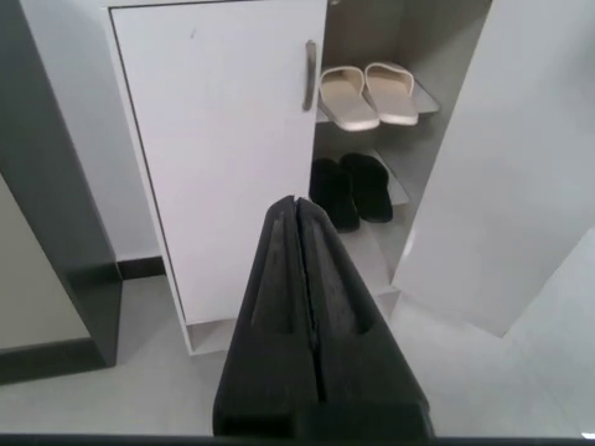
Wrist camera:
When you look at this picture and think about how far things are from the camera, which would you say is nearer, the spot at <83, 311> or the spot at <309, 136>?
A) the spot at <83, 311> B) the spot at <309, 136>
B
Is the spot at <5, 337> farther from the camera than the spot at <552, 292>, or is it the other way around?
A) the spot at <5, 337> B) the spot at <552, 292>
B
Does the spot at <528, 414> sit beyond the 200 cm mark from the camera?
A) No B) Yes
A
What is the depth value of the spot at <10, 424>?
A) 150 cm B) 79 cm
B
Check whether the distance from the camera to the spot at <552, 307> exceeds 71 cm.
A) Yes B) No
A
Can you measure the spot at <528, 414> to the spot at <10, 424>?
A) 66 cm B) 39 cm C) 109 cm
C
